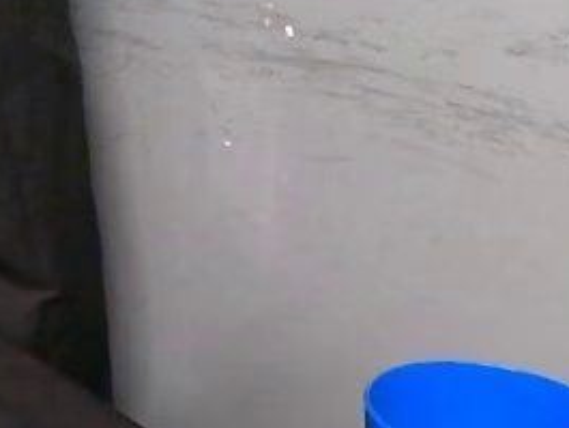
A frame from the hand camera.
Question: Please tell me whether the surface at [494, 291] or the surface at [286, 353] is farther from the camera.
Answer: the surface at [286, 353]

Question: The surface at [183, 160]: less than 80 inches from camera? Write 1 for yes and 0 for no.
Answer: 1

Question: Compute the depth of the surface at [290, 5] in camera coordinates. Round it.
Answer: approx. 28 inches

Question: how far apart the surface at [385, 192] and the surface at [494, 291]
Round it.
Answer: approx. 5 inches

